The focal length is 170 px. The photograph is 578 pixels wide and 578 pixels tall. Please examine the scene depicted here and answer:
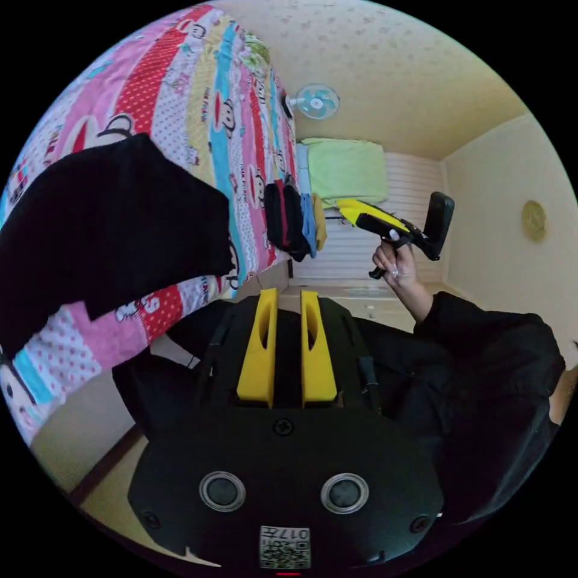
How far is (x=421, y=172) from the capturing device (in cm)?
171.7

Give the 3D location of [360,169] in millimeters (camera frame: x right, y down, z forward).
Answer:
(891, -1594, 1701)

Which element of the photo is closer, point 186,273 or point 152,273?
point 152,273

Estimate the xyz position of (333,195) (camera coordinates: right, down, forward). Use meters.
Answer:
(0.534, -1.251, 1.884)

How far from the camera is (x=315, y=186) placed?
1860mm

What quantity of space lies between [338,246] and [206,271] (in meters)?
2.422

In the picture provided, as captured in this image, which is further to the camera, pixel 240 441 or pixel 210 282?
pixel 210 282

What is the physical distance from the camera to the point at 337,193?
1.868 metres

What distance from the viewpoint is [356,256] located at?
2479mm

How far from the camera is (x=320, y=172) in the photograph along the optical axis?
1.780 metres

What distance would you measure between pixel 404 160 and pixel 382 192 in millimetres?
886

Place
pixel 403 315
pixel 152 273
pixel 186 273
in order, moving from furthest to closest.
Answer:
pixel 403 315 → pixel 186 273 → pixel 152 273

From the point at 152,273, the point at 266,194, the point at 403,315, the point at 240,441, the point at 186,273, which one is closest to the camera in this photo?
the point at 240,441

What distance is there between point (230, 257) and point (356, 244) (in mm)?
2374

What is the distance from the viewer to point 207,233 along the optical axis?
0.322 meters

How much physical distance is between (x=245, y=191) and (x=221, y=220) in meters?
0.291

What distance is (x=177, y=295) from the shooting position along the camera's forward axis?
0.982 feet

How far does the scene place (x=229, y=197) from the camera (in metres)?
0.463

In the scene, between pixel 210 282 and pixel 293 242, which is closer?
pixel 210 282

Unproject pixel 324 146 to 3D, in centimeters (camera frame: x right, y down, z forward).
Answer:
(43.2, -188.9, 163.5)

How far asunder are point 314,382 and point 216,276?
411 millimetres

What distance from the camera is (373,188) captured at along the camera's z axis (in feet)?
5.828

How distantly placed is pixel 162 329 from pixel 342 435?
0.353 m
